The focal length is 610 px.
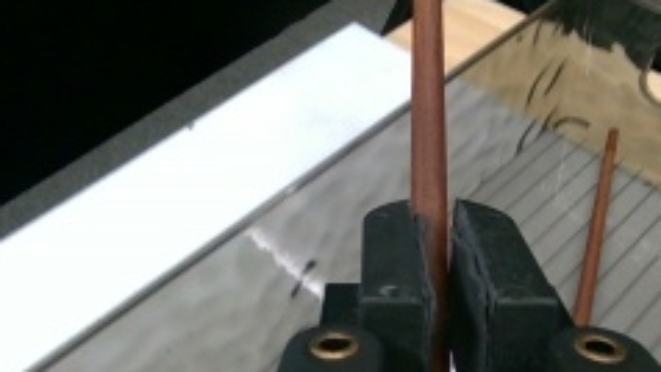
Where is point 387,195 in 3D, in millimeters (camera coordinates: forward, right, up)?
(234, 22, -4)

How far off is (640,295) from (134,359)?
0.186 metres

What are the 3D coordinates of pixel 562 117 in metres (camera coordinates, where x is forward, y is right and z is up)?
(0.295, 0.116, 0.034)

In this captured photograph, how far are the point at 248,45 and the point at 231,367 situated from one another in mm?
1232

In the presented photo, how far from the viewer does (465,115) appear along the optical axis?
0.243 m

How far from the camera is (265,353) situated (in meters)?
0.232

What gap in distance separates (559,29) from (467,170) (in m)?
0.072

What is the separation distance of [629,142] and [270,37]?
3.991ft

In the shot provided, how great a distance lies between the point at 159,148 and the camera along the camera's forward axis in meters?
0.332

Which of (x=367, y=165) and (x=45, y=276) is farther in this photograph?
(x=45, y=276)

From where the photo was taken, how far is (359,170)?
0.705 ft

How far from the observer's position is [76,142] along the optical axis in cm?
121.8

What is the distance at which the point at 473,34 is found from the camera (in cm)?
38.8

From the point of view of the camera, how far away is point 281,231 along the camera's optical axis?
0.670ft

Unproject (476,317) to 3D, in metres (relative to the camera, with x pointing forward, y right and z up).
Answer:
(0.076, 0.019, -0.017)

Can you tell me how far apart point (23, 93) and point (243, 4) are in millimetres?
474

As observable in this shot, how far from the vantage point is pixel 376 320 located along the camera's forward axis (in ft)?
0.234

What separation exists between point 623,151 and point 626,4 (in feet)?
0.226

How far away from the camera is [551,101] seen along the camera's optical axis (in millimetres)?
286

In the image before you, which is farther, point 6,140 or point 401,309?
point 6,140

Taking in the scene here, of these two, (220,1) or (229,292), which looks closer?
(229,292)

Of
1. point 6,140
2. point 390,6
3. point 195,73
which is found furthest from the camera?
point 390,6

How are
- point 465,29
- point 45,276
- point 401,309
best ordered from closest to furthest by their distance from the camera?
point 401,309 < point 45,276 < point 465,29
